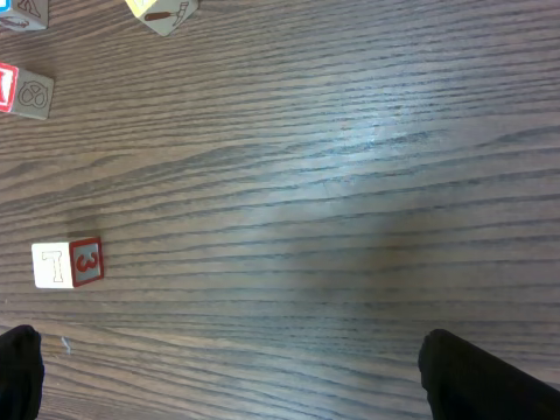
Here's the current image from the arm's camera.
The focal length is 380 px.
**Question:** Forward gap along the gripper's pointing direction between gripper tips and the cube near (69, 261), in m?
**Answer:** 0.127 metres ahead.

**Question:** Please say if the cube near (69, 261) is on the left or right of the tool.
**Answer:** left

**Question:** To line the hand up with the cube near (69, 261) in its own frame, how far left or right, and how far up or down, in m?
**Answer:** The gripper should go 0.107 metres to the left and 0.056 metres down.

